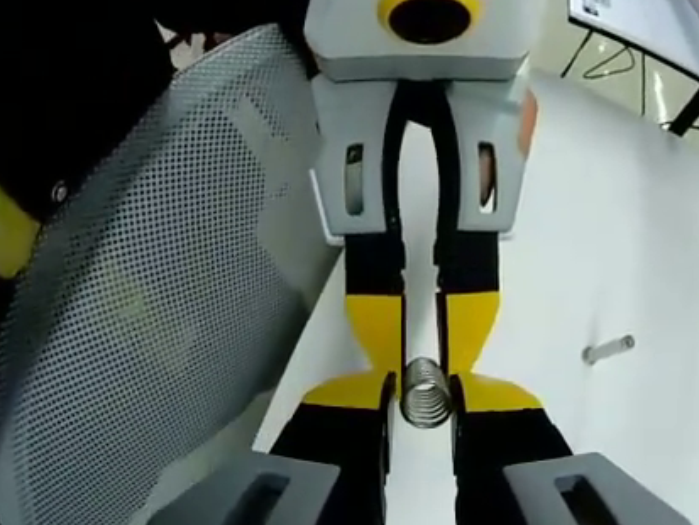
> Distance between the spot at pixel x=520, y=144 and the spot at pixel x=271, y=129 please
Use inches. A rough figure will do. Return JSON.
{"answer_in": 6}
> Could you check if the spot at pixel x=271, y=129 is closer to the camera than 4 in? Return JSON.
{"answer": false}
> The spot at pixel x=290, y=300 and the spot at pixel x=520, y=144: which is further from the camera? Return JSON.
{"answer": "spot at pixel x=290, y=300"}
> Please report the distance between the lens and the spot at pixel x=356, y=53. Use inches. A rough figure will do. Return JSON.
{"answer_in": 4}
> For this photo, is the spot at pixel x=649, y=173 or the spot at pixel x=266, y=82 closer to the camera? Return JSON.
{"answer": "spot at pixel x=266, y=82"}
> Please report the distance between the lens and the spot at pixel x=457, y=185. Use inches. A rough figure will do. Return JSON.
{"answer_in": 5}
